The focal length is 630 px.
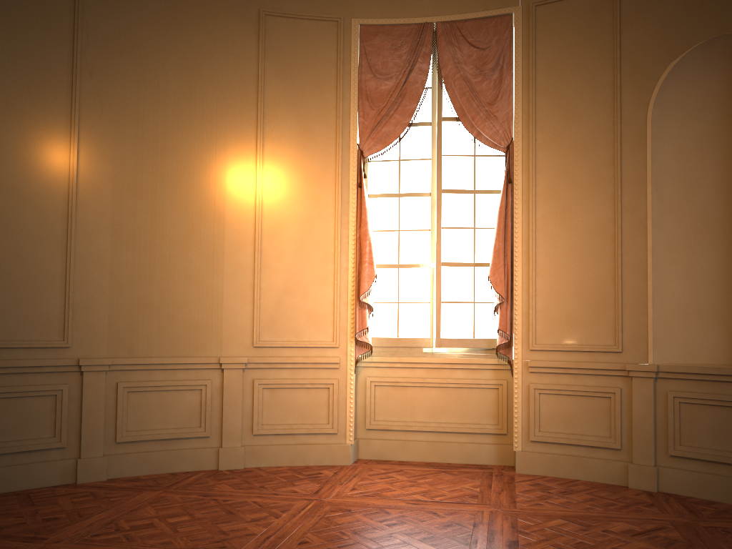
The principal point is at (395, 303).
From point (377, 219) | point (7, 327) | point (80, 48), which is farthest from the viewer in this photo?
point (377, 219)

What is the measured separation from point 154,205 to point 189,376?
136 cm

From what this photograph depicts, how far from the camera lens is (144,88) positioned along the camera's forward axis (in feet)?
16.1

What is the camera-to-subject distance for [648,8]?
4.66 metres

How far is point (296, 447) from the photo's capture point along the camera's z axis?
5.18m

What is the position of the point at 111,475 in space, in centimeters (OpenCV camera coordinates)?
(-209, 127, 467)

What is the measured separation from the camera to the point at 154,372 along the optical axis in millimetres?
4880

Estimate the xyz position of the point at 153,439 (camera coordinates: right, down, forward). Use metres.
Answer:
(-1.85, 1.04, 4.86)

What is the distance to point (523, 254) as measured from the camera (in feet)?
16.6

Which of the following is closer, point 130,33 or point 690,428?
point 690,428

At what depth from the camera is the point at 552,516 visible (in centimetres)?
382

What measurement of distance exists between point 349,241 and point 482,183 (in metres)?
1.23

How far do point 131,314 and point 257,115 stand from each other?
1.91m

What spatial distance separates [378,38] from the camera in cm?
537

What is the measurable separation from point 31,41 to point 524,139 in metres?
3.69

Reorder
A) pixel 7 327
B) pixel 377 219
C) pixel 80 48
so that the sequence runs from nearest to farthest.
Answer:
pixel 7 327
pixel 80 48
pixel 377 219

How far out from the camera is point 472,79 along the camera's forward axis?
529cm

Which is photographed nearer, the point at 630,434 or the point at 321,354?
the point at 630,434

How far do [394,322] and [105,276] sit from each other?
232 centimetres

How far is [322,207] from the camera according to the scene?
17.5ft

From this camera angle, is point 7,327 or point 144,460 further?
point 144,460

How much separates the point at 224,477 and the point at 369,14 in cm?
398

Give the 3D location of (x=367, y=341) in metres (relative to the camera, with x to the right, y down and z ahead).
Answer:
(-0.23, 0.31, 5.31)
